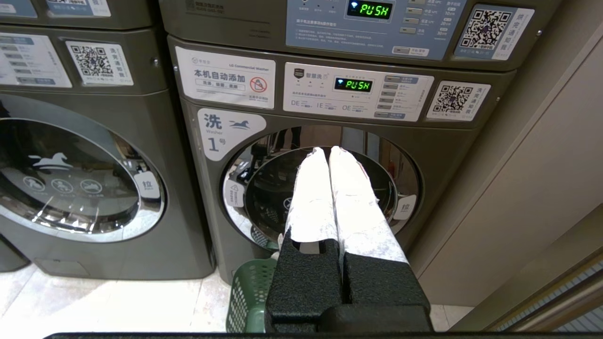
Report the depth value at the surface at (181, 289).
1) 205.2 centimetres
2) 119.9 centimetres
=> 2)
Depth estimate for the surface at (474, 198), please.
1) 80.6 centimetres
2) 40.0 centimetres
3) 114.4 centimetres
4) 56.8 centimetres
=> 1)
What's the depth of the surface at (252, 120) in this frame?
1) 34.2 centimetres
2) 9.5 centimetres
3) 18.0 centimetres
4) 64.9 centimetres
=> 4)
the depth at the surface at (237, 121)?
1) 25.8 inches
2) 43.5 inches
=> 1)
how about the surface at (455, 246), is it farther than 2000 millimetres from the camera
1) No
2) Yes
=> 1)
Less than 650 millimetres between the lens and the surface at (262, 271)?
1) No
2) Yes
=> 1)
